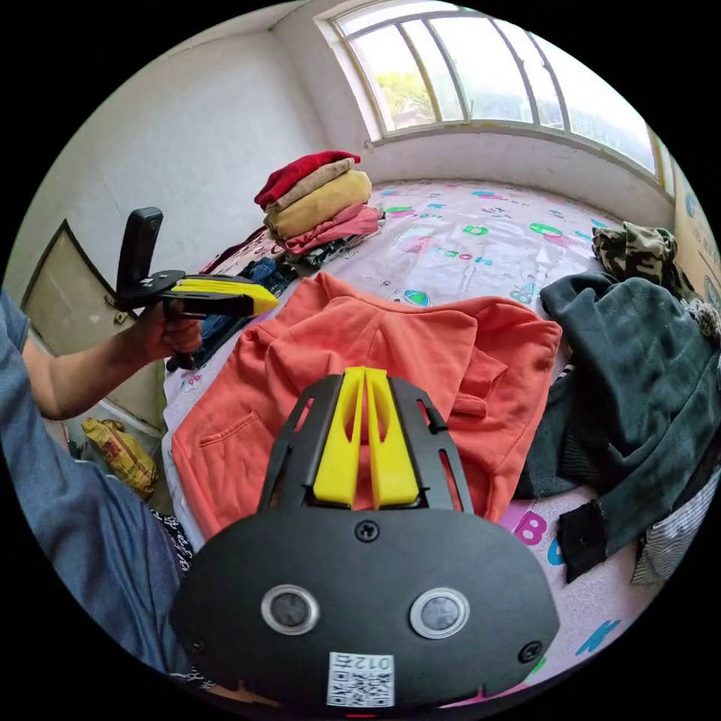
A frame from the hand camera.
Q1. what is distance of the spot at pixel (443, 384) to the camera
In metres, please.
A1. 0.291 metres

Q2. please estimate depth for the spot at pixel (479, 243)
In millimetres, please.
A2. 586 millimetres

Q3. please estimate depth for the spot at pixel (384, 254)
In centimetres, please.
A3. 68.6 centimetres

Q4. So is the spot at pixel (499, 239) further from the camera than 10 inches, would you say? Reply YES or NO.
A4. YES

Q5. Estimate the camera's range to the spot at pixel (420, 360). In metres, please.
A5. 0.310 metres

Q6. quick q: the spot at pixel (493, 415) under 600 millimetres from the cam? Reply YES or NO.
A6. YES

